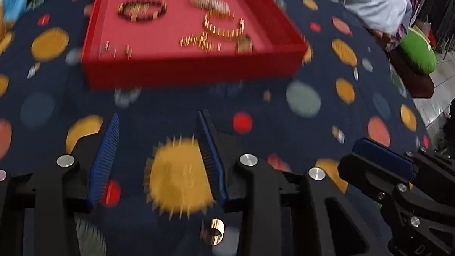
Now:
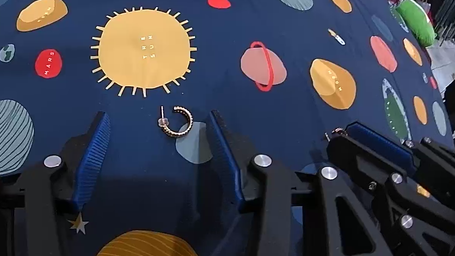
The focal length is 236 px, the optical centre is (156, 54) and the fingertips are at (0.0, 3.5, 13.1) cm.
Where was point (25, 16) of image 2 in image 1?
[71, 137]
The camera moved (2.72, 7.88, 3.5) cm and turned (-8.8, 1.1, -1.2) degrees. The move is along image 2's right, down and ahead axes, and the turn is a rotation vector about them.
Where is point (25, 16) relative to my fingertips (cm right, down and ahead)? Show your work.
In image 1: (71, 137)
Lens distortion: too large to triangulate
Depth by eye ≈ 17.4 cm
Right of the camera ≈ -11.1 cm
Down from the camera ≈ -3.2 cm
Offset = (right, down, depth) - fingertips = (-11.1, -3.2, 17.4) - (0.0, 3.5, 13.1) = (-11.1, -6.7, 4.3) cm
Between the fingers? no
